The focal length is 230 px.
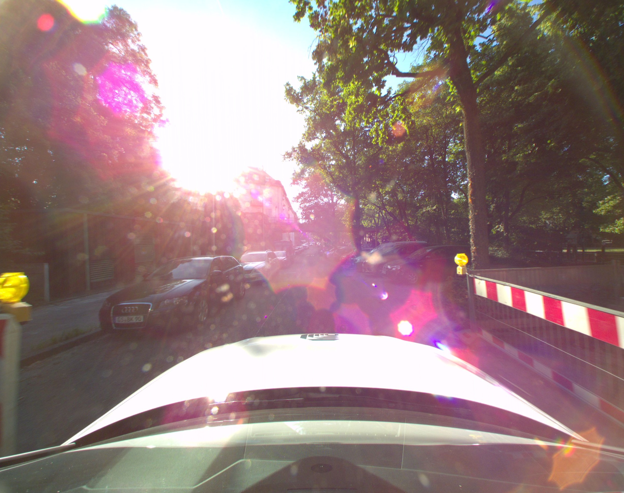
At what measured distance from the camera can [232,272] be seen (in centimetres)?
676

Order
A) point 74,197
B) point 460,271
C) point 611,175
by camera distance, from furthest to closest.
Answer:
1. point 611,175
2. point 74,197
3. point 460,271

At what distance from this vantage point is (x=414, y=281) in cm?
868

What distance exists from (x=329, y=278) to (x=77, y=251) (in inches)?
374

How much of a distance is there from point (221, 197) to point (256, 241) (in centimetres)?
1920

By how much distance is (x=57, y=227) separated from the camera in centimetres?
757

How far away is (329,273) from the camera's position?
14115mm

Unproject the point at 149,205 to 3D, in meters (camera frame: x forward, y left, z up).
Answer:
(23.92, 17.13, 4.01)

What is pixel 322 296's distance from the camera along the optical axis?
7.48m

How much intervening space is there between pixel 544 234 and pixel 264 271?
1501 centimetres

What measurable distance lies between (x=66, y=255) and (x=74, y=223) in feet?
3.43

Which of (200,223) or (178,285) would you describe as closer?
(178,285)

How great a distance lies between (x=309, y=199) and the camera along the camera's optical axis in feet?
95.5

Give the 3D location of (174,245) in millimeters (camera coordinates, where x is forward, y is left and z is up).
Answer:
(13409, 8124, -35)

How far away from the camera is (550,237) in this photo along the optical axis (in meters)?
12.3

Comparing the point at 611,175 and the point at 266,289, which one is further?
the point at 611,175

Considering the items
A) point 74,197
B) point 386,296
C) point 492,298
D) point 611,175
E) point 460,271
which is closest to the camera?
point 492,298

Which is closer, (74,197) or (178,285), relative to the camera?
(178,285)

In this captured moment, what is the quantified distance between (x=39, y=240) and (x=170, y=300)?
730 cm

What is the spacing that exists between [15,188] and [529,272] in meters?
22.8

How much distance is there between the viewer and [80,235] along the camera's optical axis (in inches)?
315

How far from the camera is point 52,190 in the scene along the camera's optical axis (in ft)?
47.1

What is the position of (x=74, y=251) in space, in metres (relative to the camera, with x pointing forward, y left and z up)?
(7.79, 8.08, -0.21)
